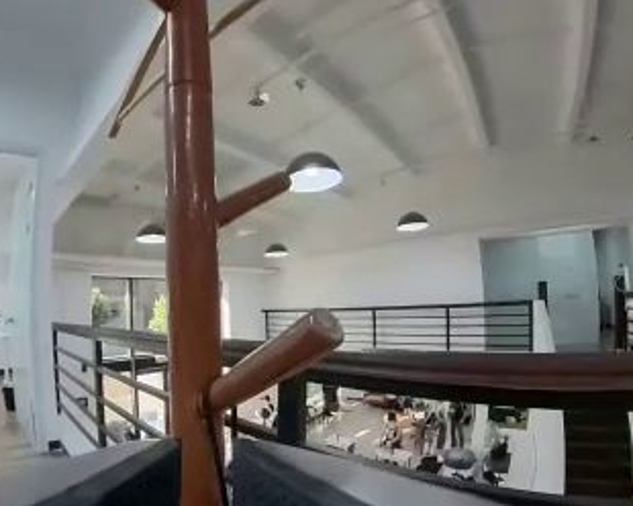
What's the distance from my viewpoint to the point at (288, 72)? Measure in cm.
290.4
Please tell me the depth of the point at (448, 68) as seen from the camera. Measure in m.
3.250
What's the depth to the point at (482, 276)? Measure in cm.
498.0
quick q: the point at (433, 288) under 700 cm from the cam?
Yes.
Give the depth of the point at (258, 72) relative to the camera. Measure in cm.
279.8
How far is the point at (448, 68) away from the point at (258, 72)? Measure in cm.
203.0
